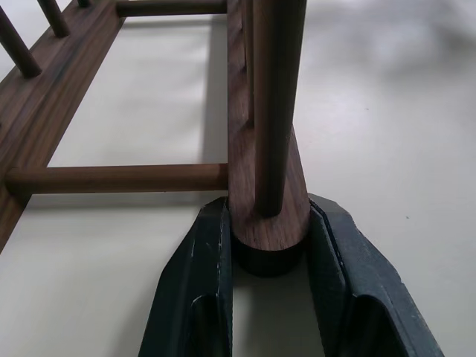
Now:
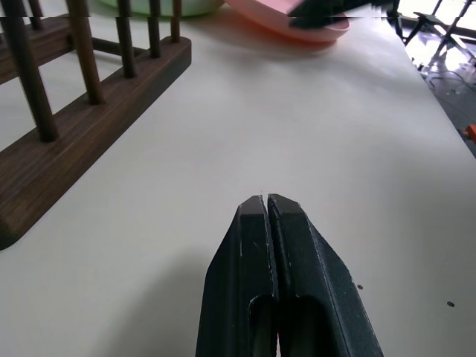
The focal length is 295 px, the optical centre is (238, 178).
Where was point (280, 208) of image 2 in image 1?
on the gripper
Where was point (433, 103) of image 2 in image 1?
out of view
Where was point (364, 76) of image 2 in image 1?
out of view
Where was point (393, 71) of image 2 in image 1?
out of view
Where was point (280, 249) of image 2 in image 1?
on the gripper
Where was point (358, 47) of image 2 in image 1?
out of view
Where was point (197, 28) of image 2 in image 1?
out of view
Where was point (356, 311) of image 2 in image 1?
on the gripper
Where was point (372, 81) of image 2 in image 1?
out of view
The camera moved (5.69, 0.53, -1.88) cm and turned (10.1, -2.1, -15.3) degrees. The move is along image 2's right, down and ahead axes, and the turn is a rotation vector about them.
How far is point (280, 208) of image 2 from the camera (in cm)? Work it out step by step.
Same point in image 1: it moves with the camera, so can't triangulate
Depth by eye ≈ 8.2 cm
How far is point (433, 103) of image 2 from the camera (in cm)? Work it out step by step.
Same point in image 1: out of view, so can't triangulate
Depth by eye ≈ 27.6 cm
